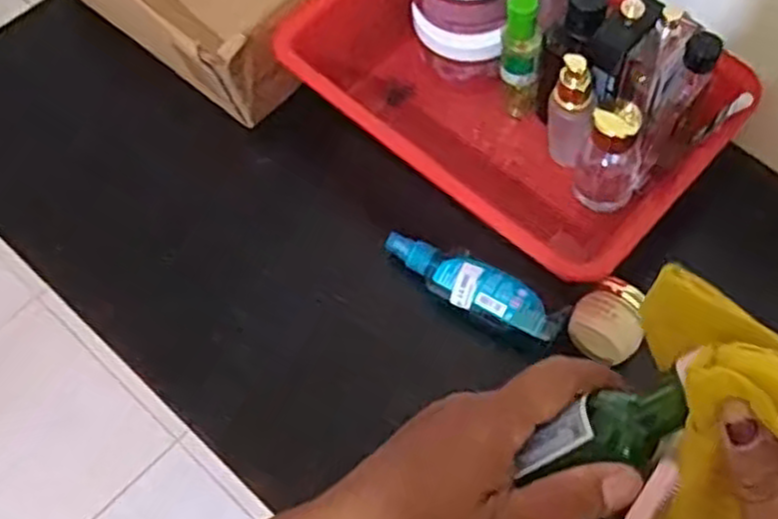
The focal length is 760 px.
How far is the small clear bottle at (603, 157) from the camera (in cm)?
57.9
